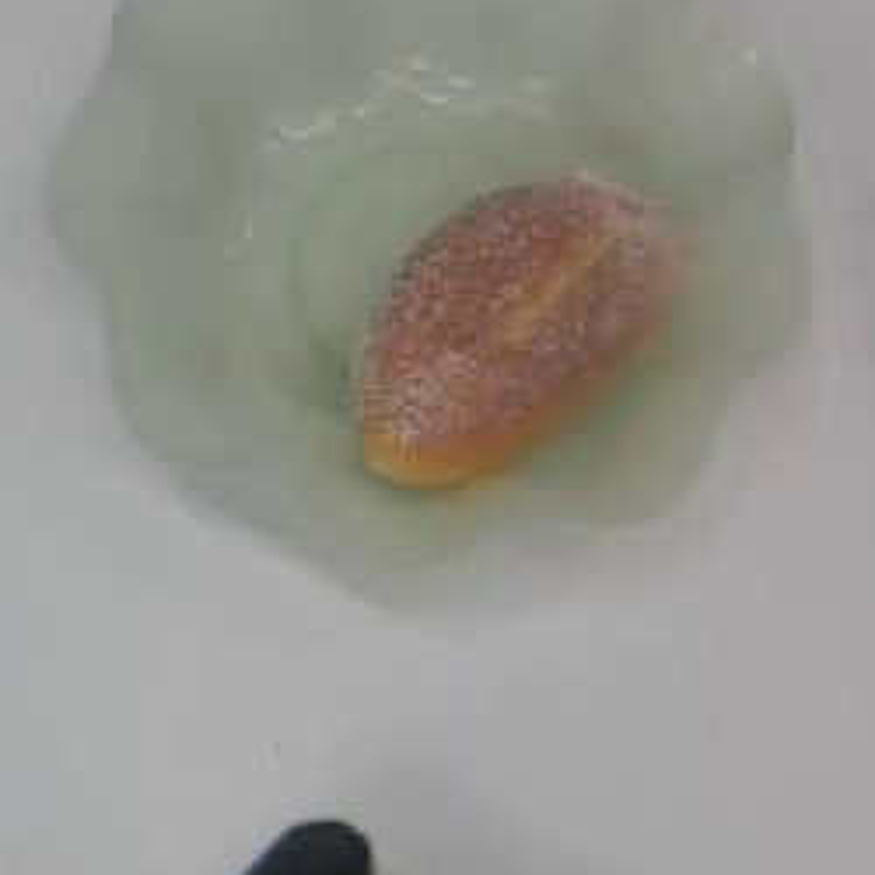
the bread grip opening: 65 millimeters.
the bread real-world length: 109 millimeters.
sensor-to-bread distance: 479 millimeters.
